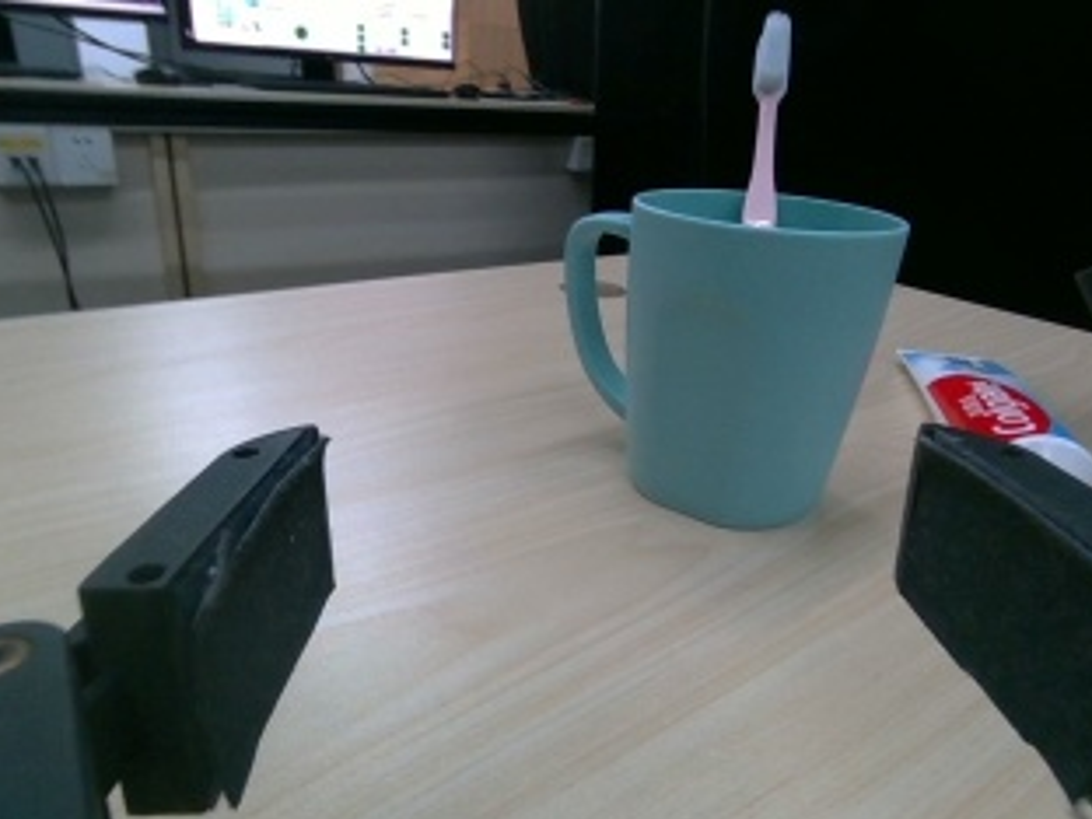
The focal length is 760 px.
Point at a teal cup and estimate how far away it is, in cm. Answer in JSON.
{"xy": [757, 302], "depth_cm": 21.8}
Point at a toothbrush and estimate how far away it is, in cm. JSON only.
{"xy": [771, 50], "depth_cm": 28.4}
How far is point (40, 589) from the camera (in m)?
0.208
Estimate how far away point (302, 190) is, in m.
1.418
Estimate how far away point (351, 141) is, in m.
1.439
